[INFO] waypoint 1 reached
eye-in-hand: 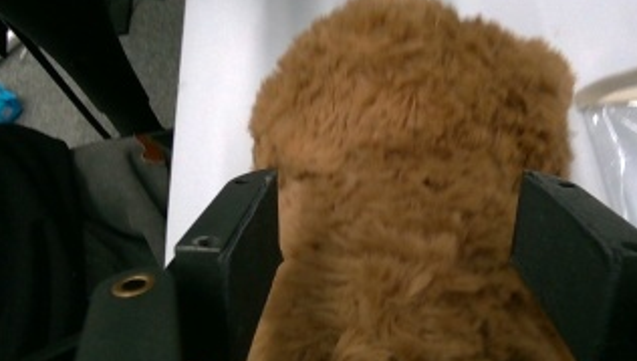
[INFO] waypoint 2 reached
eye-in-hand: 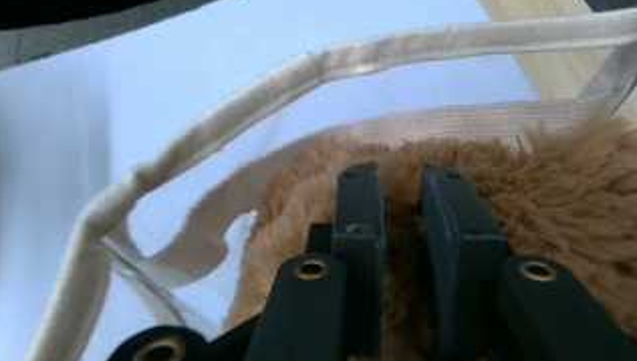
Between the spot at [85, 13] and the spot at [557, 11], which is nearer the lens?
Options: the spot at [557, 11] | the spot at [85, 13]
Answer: the spot at [557, 11]
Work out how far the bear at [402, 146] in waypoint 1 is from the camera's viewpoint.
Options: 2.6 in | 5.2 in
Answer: 5.2 in
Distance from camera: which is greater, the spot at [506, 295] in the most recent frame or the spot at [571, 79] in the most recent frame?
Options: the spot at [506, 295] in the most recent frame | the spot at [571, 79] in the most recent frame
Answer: the spot at [571, 79] in the most recent frame
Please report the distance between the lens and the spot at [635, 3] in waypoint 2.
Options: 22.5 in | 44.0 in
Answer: 44.0 in
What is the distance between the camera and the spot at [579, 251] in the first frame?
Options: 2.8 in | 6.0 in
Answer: 2.8 in
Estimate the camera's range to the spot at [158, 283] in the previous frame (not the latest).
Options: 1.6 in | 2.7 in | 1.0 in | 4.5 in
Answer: 2.7 in
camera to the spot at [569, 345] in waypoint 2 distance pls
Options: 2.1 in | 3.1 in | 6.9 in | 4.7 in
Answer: 2.1 in
